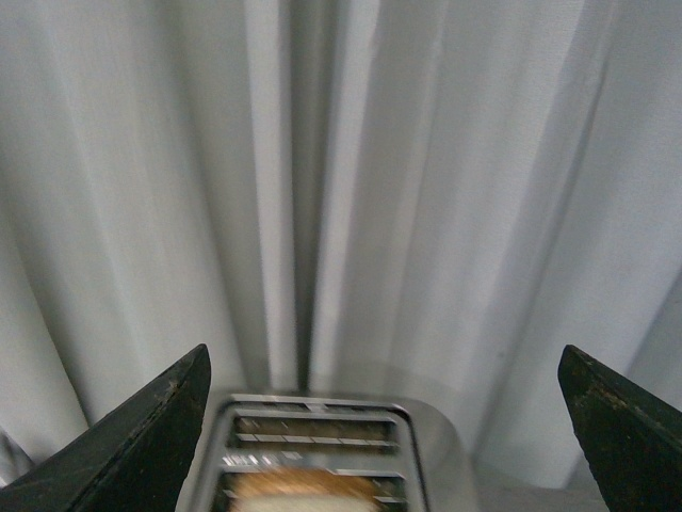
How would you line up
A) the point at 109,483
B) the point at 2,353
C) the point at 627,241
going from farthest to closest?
the point at 2,353 → the point at 627,241 → the point at 109,483

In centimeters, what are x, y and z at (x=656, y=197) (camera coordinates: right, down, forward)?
(26.9, -5.4, 35.9)

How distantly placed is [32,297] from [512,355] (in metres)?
0.51

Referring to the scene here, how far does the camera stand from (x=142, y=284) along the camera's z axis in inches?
14.95

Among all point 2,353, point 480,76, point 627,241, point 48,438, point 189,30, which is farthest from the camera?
point 48,438

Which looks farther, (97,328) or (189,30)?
(97,328)

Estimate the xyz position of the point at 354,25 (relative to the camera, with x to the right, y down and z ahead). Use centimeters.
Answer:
(0.9, -16.6, 29.6)

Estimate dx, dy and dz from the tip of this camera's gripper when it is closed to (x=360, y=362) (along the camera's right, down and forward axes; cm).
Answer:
(1.4, 9.4, 38.8)

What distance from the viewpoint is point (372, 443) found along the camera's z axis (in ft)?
1.15

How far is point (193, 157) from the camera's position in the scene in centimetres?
35.0

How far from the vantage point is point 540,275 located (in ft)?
1.42

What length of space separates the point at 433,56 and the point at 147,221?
0.885ft

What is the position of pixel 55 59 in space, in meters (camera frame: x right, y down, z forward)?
(-0.208, -0.147, 0.306)

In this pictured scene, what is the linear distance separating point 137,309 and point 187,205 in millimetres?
117

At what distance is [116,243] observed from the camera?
0.36m

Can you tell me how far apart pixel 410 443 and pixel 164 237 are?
269mm

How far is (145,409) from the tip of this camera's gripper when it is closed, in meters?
0.05

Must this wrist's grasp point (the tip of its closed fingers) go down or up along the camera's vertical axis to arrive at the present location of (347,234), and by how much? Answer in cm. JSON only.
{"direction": "up", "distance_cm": 4.7}

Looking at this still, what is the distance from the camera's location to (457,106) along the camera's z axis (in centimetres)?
36.1

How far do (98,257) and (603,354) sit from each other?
51.2cm

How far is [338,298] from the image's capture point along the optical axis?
0.42 metres

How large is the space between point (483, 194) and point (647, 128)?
14.1 cm

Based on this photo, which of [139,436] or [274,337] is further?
[274,337]

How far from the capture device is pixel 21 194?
1.246 feet

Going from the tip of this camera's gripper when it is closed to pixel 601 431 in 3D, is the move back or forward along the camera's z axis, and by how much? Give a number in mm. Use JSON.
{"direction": "back", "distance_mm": 17}

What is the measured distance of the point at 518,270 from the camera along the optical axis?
15.71 inches
